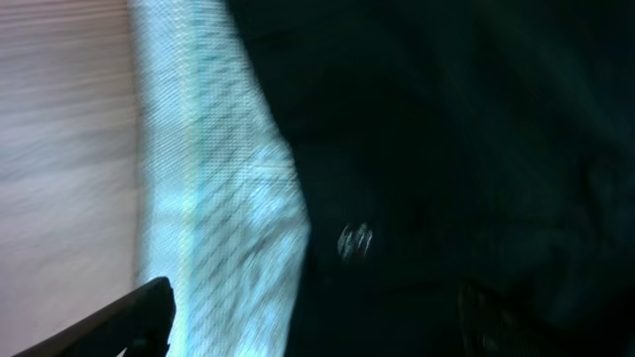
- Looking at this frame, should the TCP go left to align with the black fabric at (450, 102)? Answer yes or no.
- No
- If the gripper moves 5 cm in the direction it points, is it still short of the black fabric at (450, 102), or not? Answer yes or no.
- Yes
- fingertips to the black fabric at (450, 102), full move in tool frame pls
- 7.5 cm right / 3.2 cm up / 10.9 cm forward
